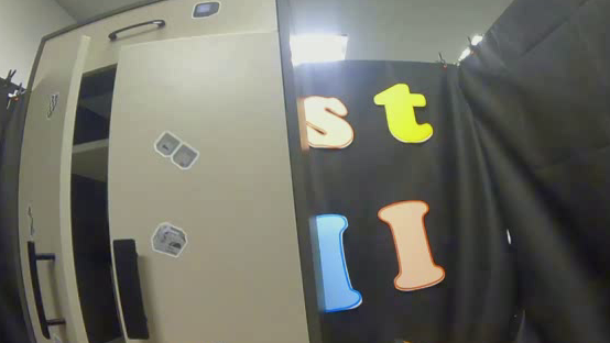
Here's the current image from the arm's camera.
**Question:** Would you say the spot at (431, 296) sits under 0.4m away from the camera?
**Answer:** No

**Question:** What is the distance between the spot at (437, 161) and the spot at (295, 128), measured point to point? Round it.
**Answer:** About 0.85m apart.

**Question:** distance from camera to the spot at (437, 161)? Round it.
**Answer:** Approximately 1.18m.

